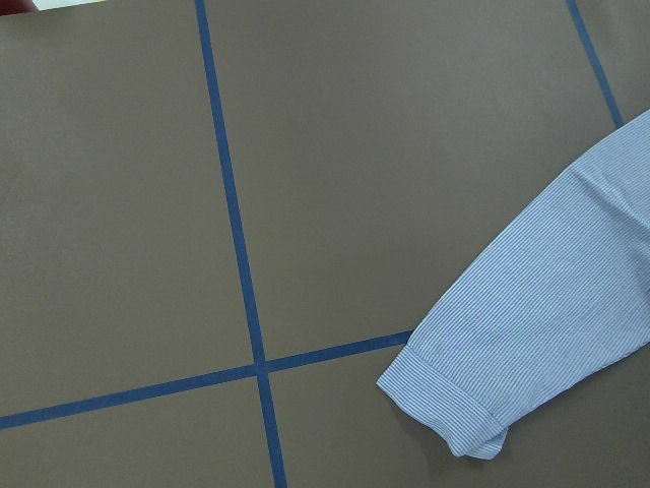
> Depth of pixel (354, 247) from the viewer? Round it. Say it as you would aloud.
Forty-four centimetres.
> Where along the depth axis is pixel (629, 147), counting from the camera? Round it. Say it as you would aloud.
Forty-seven centimetres.
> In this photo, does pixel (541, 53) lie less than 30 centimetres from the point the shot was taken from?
Nope.
